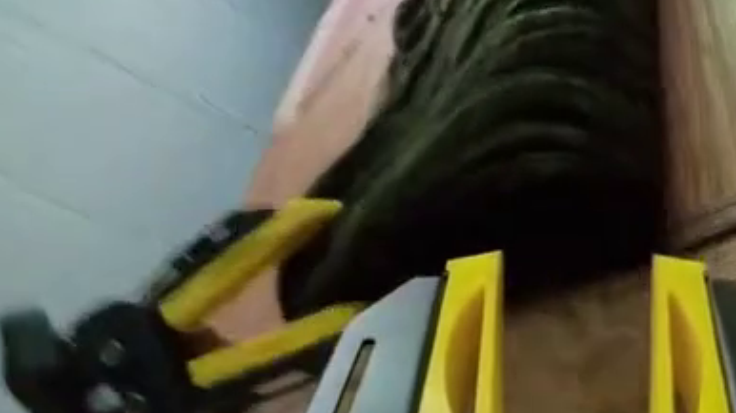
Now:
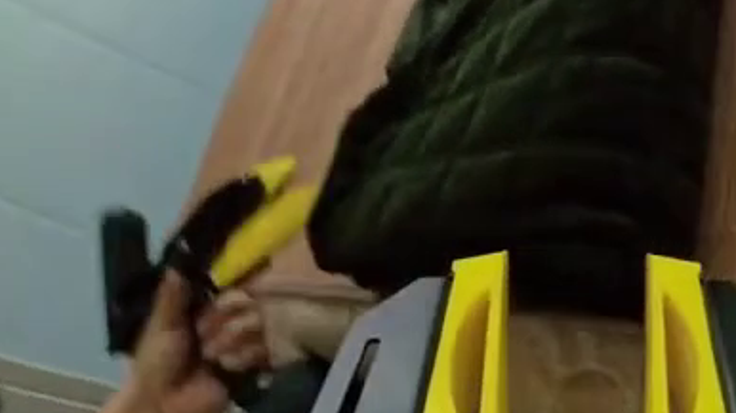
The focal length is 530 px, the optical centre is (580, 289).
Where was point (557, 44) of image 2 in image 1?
[507, 20]
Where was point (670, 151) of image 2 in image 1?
[631, 77]
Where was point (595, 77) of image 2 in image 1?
[546, 30]
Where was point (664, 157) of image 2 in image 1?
[627, 82]
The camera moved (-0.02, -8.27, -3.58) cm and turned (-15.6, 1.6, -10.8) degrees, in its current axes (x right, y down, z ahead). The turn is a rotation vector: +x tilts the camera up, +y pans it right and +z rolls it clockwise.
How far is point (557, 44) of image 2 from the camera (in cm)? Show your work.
Same point in image 1: (507, 20)
Lens distortion: too large to triangulate
Depth by eye ≈ 22.9 cm
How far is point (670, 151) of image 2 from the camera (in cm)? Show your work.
Same point in image 1: (631, 77)
Lens distortion: too large to triangulate
Depth by eye ≈ 22.5 cm
